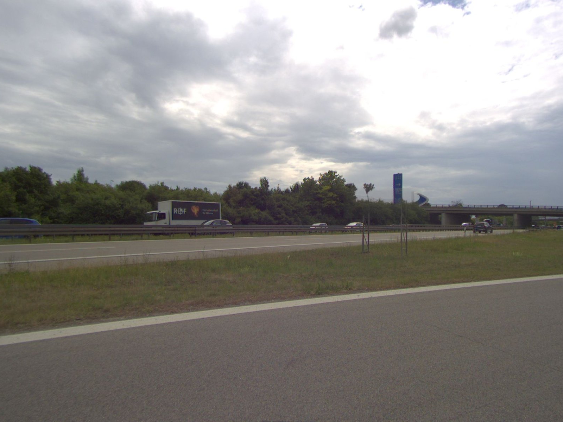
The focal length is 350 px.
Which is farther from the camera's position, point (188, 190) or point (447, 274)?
point (188, 190)

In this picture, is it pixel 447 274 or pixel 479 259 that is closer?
pixel 447 274

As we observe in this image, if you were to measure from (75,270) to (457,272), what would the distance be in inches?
366

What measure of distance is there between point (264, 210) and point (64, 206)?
28.4m

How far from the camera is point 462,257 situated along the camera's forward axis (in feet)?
41.6

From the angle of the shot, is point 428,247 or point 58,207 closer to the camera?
point 428,247

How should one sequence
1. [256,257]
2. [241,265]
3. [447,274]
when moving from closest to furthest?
[447,274], [241,265], [256,257]

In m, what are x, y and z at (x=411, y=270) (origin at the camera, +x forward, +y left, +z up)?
(9.38, -3.50, -1.56)

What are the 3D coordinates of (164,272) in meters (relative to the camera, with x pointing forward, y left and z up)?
(8.79, 3.00, -1.50)

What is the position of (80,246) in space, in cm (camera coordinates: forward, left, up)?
(1446, 847, -144)

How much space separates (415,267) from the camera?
10268 mm

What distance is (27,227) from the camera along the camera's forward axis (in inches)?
692

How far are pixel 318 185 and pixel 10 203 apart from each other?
53.9 meters

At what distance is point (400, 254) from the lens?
46.1ft

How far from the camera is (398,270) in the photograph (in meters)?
9.55

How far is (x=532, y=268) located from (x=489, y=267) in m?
1.00

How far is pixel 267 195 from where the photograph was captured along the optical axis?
6185 cm

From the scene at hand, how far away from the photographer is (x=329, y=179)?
255ft

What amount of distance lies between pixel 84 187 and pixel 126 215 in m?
7.02

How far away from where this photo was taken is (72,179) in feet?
147

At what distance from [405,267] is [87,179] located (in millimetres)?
52179

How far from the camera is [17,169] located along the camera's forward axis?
34734 millimetres

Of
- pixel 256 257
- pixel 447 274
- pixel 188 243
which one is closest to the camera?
pixel 447 274
